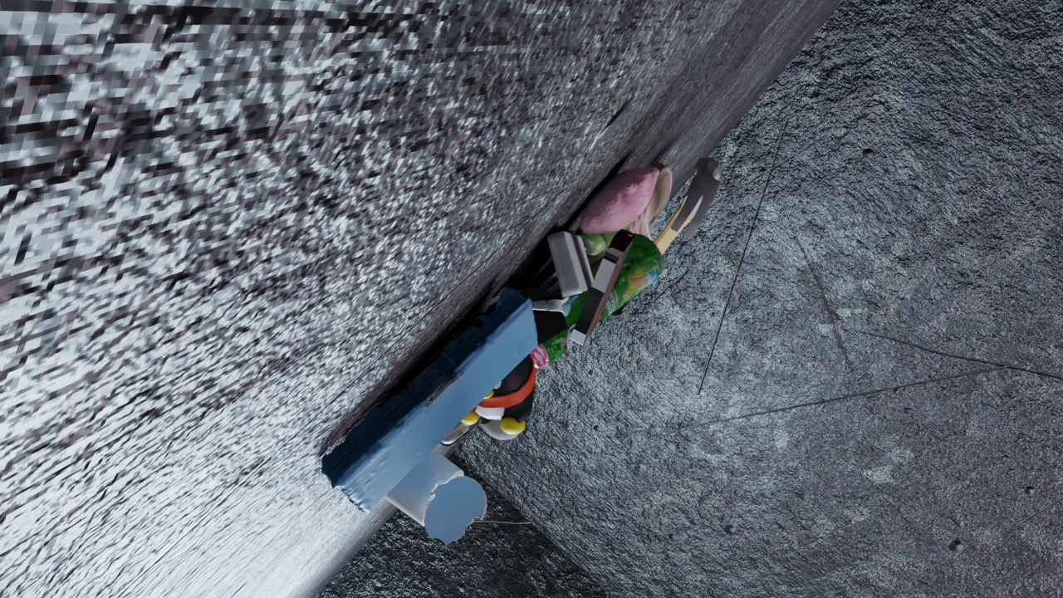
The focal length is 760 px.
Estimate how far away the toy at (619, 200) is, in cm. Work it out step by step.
Edge pixels: (587, 234), (654, 167)
Physical size across the view ≈ 10.3 cm
Size in pixels = √((654 − 587)² + (234 − 167)²) = 95 px
Depth = focal length × physical size ÷ size in pixels = 760 × 10.3 ÷ 95 = 82.4 cm
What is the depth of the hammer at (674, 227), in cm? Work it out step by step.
Edge pixels: (707, 157), (611, 312)
Physical size across the view ≈ 29.3 cm
Size in pixels = √((707 − 611)² + (312 − 157)²) = 182 px
Depth = focal length × physical size ÷ size in pixels = 760 × 29.3 ÷ 182 = 122.4 cm
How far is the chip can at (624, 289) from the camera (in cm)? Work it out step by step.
Edge pixels: (656, 245), (535, 366)
Physical size across the view ≈ 22.2 cm
Size in pixels = √((656 − 535)² + (366 − 245)²) = 171 px
Depth = focal length × physical size ÷ size in pixels = 760 × 22.2 ÷ 171 = 98.7 cm
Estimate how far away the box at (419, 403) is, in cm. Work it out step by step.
Edge pixels: (340, 490), (531, 303)
Physical size across the view ≈ 25.2 cm
Size in pixels = √((531 − 340)² + (490 − 303)²) = 267 px
Depth = focal length × physical size ÷ size in pixels = 760 × 25.2 ÷ 267 = 71.7 cm
